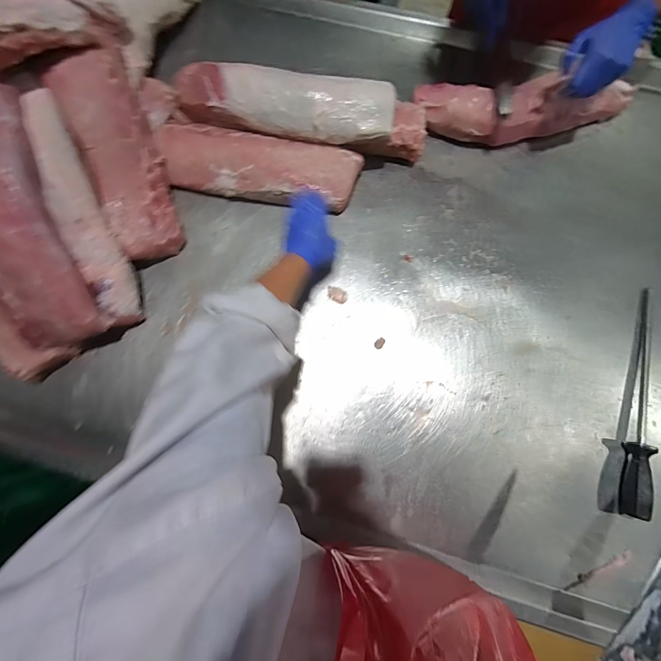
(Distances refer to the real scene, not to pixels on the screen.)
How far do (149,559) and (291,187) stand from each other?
24.25 inches

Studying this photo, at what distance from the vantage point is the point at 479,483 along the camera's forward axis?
548 millimetres

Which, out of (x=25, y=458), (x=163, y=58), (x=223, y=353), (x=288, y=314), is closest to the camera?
(x=223, y=353)

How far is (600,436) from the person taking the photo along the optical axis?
566mm

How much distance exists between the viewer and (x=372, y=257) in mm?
639

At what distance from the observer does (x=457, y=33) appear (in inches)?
28.13

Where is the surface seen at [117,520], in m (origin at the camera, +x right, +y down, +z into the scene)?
(-0.109, 0.097, 0.159)

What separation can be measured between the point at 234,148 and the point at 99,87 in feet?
0.774

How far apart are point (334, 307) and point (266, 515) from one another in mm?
449

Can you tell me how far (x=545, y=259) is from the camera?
0.640 meters

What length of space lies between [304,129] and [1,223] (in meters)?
0.518

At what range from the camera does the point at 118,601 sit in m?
0.132

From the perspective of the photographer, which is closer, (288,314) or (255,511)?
(255,511)

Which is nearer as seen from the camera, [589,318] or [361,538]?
[361,538]

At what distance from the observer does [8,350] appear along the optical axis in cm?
54.6

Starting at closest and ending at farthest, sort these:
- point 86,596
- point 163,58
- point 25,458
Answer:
point 86,596, point 25,458, point 163,58

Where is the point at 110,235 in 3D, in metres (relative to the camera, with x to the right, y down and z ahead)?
(-0.401, -0.172, 0.567)

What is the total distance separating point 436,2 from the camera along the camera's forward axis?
1.868 metres

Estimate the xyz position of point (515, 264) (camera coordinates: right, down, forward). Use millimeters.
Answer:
(376, -134, 633)

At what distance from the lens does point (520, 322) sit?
60.9cm

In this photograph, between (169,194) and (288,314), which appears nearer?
(288,314)

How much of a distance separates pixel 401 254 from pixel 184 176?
19.18 inches

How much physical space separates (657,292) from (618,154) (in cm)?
32.5
